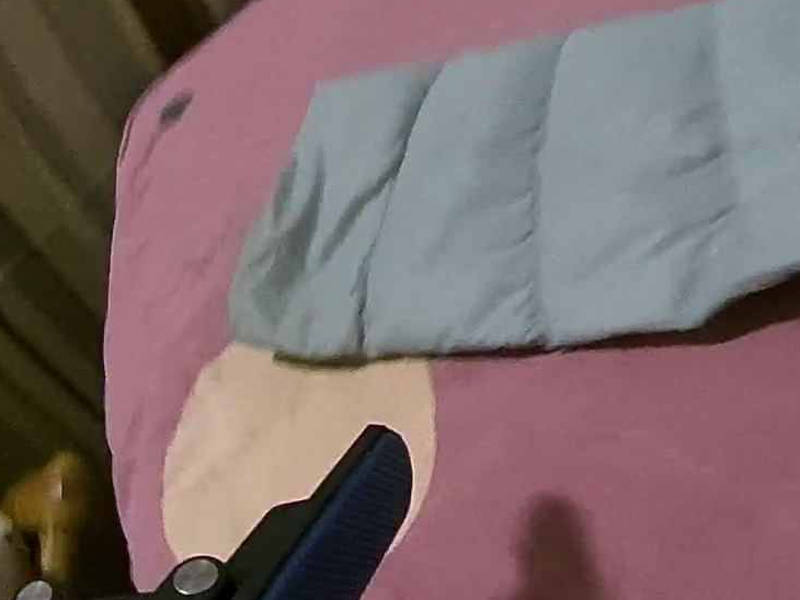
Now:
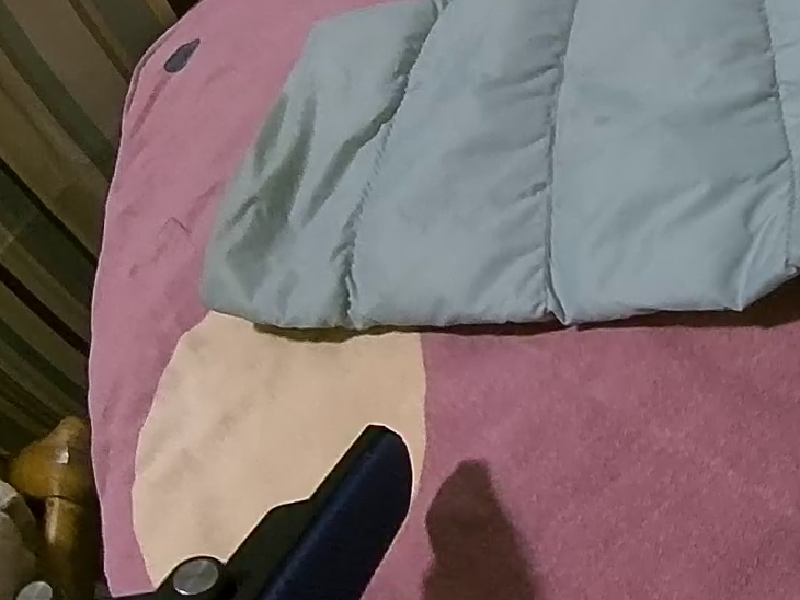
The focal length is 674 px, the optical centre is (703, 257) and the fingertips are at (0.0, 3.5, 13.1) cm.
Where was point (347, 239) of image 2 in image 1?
[361, 280]
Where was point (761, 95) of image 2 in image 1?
[711, 153]
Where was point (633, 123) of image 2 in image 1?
[606, 178]
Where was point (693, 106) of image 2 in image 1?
[655, 163]
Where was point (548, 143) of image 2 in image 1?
[533, 196]
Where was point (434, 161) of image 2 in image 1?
[434, 212]
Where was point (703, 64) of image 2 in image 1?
[664, 127]
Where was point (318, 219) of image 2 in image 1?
[333, 262]
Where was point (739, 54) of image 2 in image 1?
[694, 118]
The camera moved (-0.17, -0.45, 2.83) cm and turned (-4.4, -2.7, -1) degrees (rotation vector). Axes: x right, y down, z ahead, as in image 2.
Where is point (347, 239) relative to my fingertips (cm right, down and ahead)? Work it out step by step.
In image 1: (361, 280)
Lens distortion: large, but it has little effect on this depth
Without the rotation = (361, 280) rotated by (4.4, 2.7, 1) degrees = (400, 223)
Shift in x = 400 − 347 = 53 px
Pixels from centre = 400 − 703 = -303 px
Depth = (focal length × move right − pixels from centre × move ahead) ÷ shift = (674 × (-0.17) − (-303) × 2.83) ÷ 53 = (-114.58 − (-857.49)) ÷ 53 = 742.91 ÷ 53 = 14.0 cm
Right of the camera ≈ -8.2 cm
Down from the camera ≈ -0.4 cm
Offset = (right, down, depth) − fingertips = (-8.2, -0.4, 14.0) − (0.0, 3.5, 13.1) = (-8.2, -3.9, 0.9) cm
Would closing now pinch that exact spot? no
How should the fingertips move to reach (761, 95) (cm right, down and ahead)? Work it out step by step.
In image 1: (711, 153)
Lens distortion: small
Without the rotation = (711, 153) rotated by (4.4, 2.7, 1) degrees = (745, 99)
Shift in x = 745 − 761 = -16 px
Pixels from centre = 745 − 703 = 42 px
Depth = (focal length × move right − pixels from centre × move ahead) ÷ shift = (674 × (-0.17) − 42 × 2.83) ÷ (-16) = (-114.58 − 118.86) ÷ (-16) = -233.44 ÷ (-16) = 14.6 cm
Right of the camera = (x − centre x) × depth ÷ focal length = (761 − 703) × 14.6 ÷ 674 = 1.3 cm
Down from the camera = (y − centre y) × depth ÷ focal length = (95 − 257) × 14.6 ÷ 674 = -3.5 cm
Offset = (right, down, depth) − fingertips = (1.3, -3.5, 14.6) − (0.0, 3.5, 13.1) = (1.3, -7.0, 1.5) cm
Would closing now pinch that exact spot? no
